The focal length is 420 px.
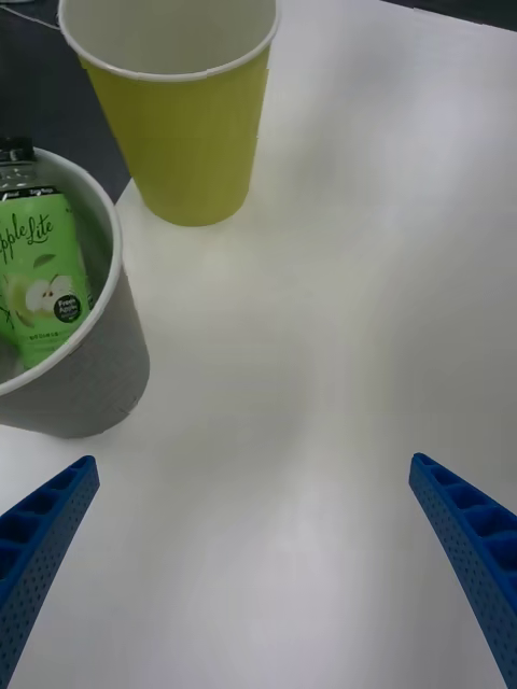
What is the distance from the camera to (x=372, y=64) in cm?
72.6

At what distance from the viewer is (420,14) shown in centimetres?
78.6

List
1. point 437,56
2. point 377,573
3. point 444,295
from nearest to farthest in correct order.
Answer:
point 377,573 < point 444,295 < point 437,56

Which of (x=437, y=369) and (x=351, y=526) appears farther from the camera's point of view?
(x=437, y=369)

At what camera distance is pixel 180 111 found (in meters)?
0.392

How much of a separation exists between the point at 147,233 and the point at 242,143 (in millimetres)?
180

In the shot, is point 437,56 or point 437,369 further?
point 437,56

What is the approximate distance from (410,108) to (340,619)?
0.731 m

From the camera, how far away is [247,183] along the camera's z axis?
0.571 metres

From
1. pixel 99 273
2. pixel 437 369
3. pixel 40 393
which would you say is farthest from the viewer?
pixel 437 369

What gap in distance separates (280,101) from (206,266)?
335 mm

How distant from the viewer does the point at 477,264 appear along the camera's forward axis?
0.571 meters

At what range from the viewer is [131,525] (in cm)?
42.9

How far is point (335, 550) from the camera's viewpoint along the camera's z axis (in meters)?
0.427

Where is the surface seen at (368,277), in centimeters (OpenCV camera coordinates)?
(14.7, -9.2, 55.6)

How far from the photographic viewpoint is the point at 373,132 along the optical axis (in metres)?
0.661

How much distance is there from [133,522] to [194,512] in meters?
0.063

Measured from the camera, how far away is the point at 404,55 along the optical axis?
0.737 metres

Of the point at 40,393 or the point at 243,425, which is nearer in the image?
the point at 40,393

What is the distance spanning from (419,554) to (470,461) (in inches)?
4.63

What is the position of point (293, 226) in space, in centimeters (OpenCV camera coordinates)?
(5.1, -16.6, 58.4)

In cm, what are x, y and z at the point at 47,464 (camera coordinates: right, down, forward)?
(-22.4, 12.6, 45.0)

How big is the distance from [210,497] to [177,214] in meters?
0.355
